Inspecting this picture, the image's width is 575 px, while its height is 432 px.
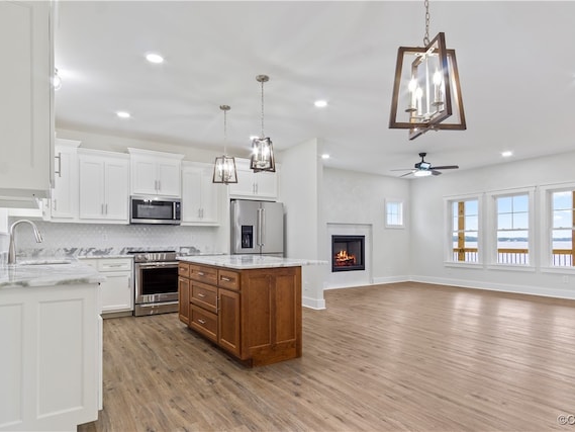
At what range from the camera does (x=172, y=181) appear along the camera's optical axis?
583 cm

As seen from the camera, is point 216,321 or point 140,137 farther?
point 140,137

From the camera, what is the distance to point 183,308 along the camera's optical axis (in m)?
4.50

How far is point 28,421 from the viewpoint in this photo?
1.90 m

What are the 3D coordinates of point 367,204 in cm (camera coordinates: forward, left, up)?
(883, -198, 27)

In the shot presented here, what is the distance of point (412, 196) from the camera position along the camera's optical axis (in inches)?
380

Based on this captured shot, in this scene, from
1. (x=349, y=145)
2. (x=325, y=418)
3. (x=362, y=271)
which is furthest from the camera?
(x=362, y=271)

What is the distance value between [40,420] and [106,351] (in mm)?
1808

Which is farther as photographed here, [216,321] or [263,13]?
[216,321]

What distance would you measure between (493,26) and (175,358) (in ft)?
12.8

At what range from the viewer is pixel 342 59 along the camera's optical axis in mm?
3240

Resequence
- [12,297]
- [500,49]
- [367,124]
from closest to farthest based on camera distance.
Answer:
[12,297] → [500,49] → [367,124]

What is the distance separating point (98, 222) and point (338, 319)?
3.74 m

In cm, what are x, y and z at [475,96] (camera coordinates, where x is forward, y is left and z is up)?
(409, -217, 138)

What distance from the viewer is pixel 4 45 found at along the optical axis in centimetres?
187

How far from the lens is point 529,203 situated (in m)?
7.26

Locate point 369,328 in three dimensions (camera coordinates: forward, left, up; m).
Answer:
(4.53, -1.04, -1.42)

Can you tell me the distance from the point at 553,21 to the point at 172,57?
10.1 ft

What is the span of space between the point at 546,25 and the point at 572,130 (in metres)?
3.54

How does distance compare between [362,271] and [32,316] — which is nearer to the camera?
[32,316]

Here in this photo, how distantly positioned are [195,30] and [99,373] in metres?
2.54

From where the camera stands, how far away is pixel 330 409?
2.39 meters

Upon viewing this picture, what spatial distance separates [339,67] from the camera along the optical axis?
340 cm
